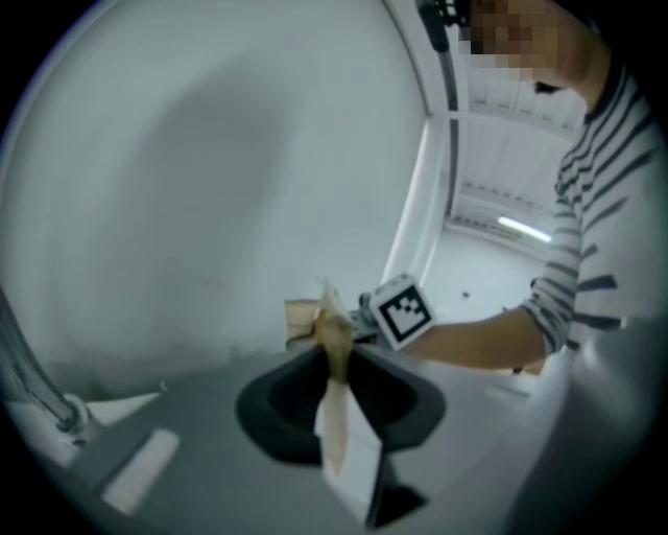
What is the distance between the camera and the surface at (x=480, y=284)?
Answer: 2.855 meters
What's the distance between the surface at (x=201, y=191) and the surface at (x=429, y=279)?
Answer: 4.094 meters
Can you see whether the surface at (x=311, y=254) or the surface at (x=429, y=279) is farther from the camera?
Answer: the surface at (x=429, y=279)
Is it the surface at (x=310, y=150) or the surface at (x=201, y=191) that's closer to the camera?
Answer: the surface at (x=201, y=191)
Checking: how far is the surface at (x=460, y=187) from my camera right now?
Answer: 1.906 meters
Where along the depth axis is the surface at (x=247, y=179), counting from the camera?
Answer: 0.251 meters
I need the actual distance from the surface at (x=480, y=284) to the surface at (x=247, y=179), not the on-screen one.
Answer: 4.428 meters
